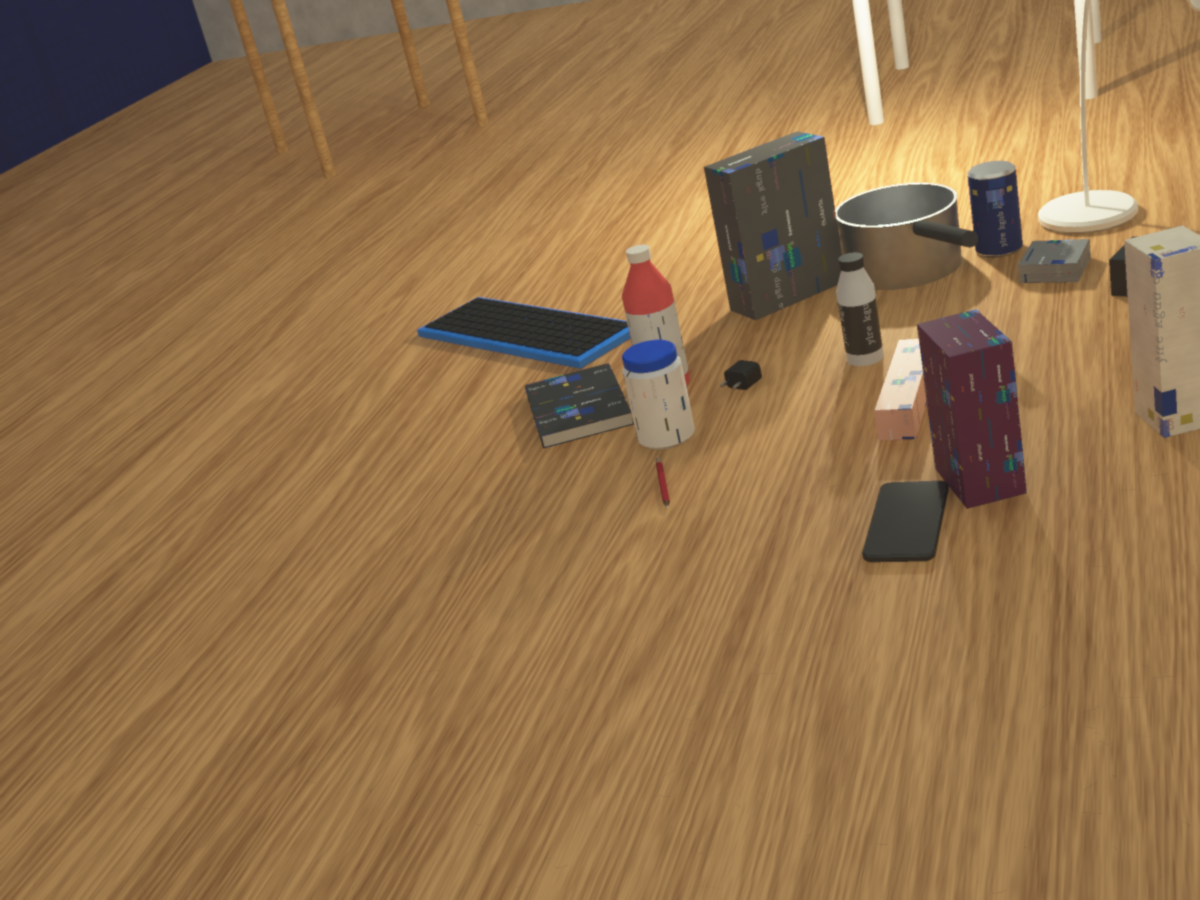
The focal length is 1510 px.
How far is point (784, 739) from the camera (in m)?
1.280
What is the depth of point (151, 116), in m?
4.444
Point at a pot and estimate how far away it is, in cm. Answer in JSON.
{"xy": [907, 242], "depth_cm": 206.1}
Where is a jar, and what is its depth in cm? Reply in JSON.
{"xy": [657, 394], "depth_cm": 177.2}
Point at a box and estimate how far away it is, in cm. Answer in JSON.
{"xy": [775, 224], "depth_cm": 207.2}
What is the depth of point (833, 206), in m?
2.111
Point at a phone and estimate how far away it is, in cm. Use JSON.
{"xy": [906, 522], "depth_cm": 153.2}
